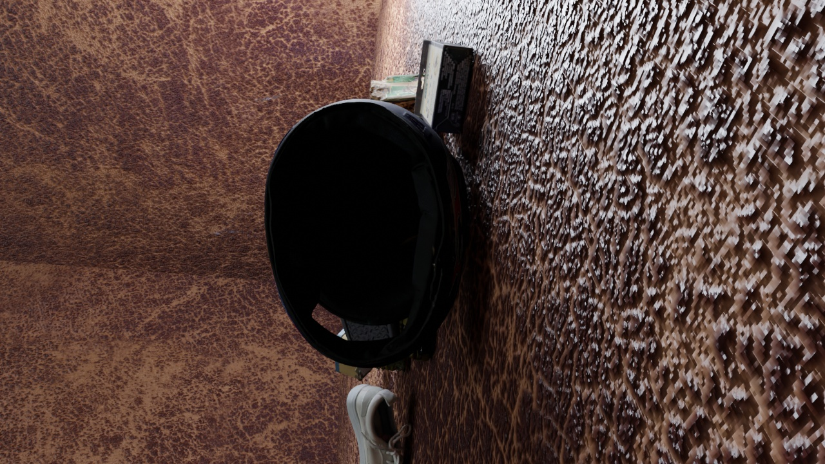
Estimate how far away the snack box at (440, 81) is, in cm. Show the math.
Edge pixels: (449, 44), (436, 130)
Physical span: about 12.3 cm
Span in pixels = sqrt((449 - 436)^2 + (130 - 44)^2) = 87 px
Focal length: about 590 px
Depth = focal length * physical span / span in pixels = 590 * 12.3 / 87 = 83.4 cm
